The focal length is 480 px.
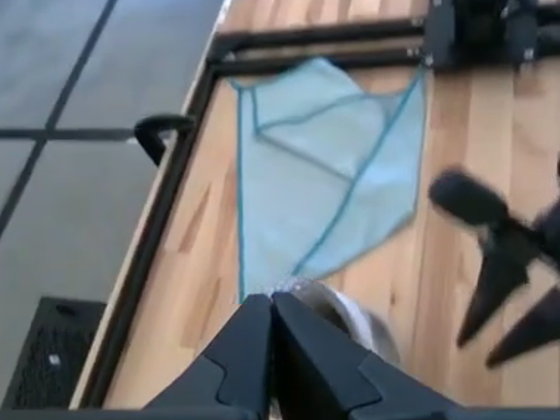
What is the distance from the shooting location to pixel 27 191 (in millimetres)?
1987

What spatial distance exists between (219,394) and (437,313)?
46.6cm

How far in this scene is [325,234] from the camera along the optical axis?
1.848ft

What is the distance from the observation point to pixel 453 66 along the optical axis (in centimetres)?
62.9

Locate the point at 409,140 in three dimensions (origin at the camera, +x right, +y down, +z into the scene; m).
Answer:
(0.153, -0.083, 0.600)

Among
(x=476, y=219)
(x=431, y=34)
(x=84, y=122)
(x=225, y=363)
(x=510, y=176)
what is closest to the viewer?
(x=225, y=363)

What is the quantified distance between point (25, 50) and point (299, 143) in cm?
256.7

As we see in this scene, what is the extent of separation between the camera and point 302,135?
2.111 feet

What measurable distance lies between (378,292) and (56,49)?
101.06 inches

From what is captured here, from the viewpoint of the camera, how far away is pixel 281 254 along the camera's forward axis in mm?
566

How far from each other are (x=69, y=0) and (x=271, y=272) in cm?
281.2

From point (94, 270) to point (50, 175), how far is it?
0.595 metres

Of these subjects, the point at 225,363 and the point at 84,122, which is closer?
the point at 225,363

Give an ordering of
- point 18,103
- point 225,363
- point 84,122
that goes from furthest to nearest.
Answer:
1. point 18,103
2. point 84,122
3. point 225,363

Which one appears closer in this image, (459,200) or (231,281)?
(459,200)

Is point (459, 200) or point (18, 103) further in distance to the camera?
point (18, 103)

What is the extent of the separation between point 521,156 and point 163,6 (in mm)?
2278

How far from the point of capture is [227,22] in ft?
2.677

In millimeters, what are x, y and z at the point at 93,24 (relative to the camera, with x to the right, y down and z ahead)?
(-1015, -1011, 2521)

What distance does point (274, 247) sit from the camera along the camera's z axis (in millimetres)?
574

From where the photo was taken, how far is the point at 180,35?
7.404ft

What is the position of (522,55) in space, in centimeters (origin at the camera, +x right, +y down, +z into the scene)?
(28.1, -18.1, 60.1)

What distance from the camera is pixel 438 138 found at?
59.5cm
